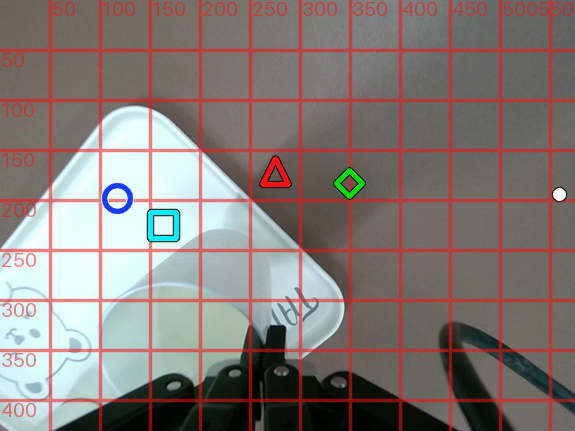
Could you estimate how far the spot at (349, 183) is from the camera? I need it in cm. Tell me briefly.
Looks like 24.4 centimetres.
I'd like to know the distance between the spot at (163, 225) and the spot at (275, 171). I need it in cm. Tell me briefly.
Somewhere around 9.3 centimetres.
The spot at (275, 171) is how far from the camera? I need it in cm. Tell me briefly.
Roughly 24.6 centimetres from the viewpoint.
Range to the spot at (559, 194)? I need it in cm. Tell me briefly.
Roughly 23.6 centimetres.
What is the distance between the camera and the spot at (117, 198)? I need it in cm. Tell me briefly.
The camera is 25.4 centimetres from the spot at (117, 198).
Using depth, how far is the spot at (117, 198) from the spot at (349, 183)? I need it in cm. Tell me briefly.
Looks like 16.9 centimetres.
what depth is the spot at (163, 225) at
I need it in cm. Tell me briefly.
It's roughly 25.7 centimetres from the lens.
